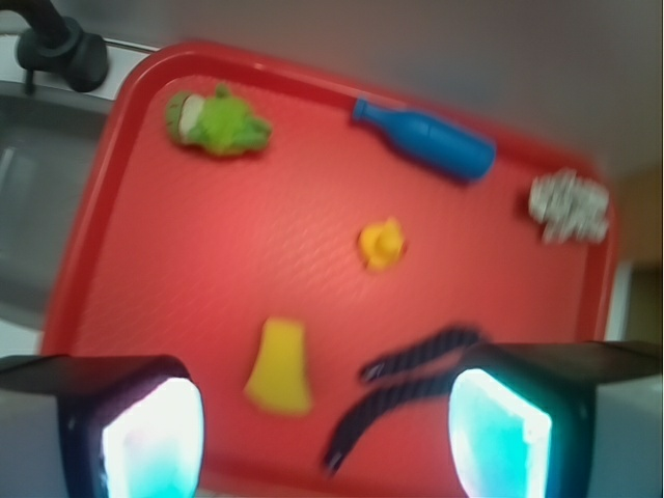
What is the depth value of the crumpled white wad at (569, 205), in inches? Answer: The crumpled white wad at (569, 205) appears at a camera distance of 10.0 inches.
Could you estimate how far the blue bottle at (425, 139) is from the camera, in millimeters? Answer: The z-distance from the camera to the blue bottle at (425, 139) is 252 millimeters.
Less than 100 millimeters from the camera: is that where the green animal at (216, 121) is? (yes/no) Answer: No.
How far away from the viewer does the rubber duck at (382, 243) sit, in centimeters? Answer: The rubber duck at (382, 243) sits 24.4 centimeters from the camera.
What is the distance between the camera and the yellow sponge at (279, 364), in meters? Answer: The yellow sponge at (279, 364) is at a depth of 0.220 meters.
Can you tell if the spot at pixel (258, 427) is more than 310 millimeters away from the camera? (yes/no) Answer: No.
